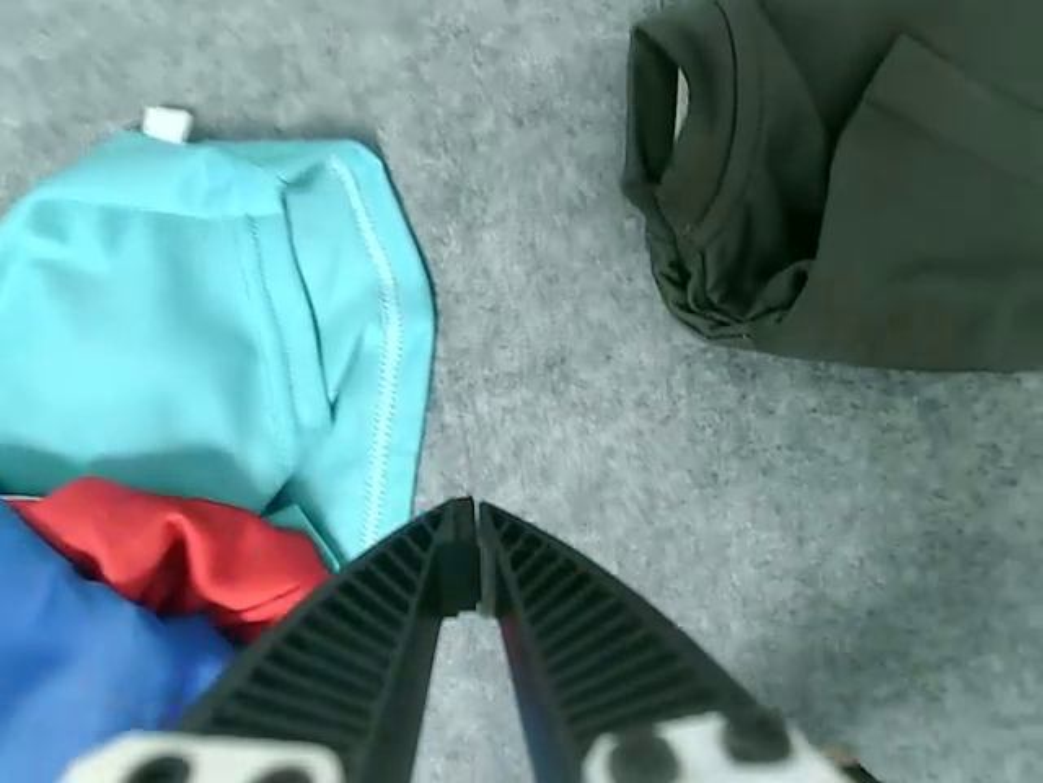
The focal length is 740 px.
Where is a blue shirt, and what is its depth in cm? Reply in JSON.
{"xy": [82, 669], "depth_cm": 19.1}
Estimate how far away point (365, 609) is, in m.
0.102
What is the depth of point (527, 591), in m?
0.106
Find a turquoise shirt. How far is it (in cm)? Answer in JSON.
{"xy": [214, 327], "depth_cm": 21.2}
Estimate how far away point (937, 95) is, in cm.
20.1
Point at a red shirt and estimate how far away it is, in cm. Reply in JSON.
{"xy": [171, 557], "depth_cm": 19.7}
